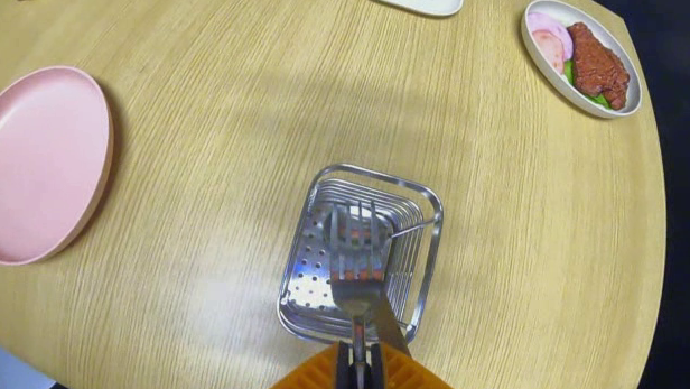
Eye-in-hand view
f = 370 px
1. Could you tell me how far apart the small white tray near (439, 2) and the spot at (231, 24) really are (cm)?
23.8 centimetres
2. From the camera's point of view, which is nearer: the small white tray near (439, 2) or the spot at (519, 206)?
the spot at (519, 206)
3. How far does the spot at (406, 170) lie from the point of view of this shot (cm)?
30.3 centimetres
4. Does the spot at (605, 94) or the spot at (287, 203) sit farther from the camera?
the spot at (605, 94)
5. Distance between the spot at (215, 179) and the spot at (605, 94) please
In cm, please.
44.4 centimetres
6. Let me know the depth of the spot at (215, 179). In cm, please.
28.4 centimetres
